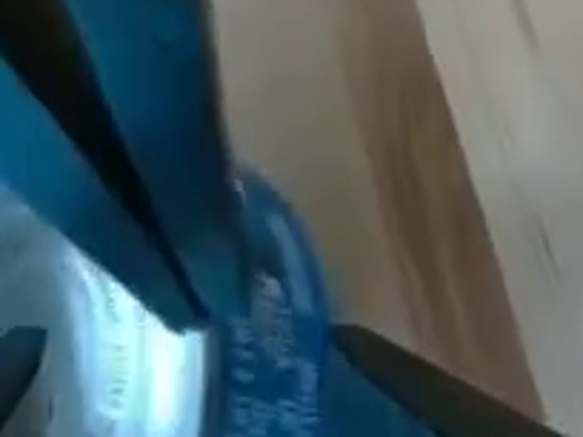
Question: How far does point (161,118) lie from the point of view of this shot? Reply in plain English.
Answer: Somewhere near 3.8 inches.

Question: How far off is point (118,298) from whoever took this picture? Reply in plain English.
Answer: Maybe 5.1 inches.

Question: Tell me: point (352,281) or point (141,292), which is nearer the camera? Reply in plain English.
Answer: Looks like point (141,292).

